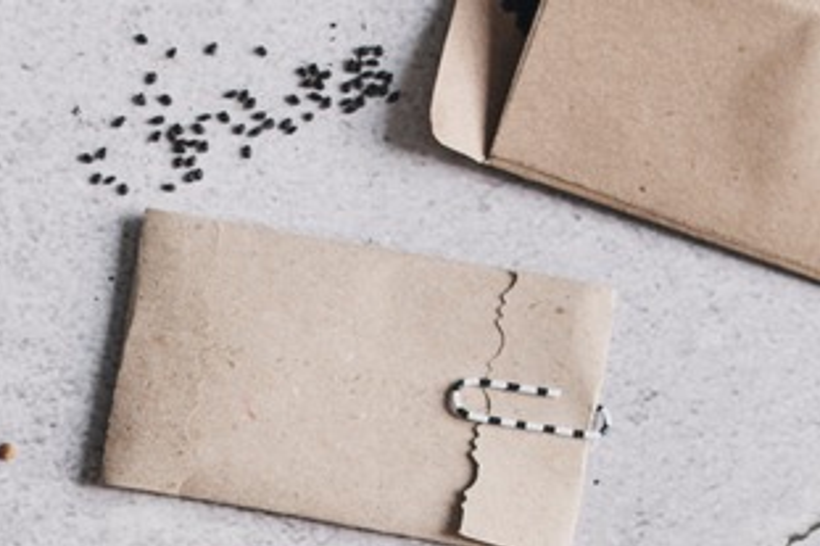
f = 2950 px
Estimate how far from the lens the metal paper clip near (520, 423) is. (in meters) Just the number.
0.83
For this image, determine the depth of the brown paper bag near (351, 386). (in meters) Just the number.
0.83
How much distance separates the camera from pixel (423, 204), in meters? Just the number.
0.84
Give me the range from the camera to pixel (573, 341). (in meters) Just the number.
0.83
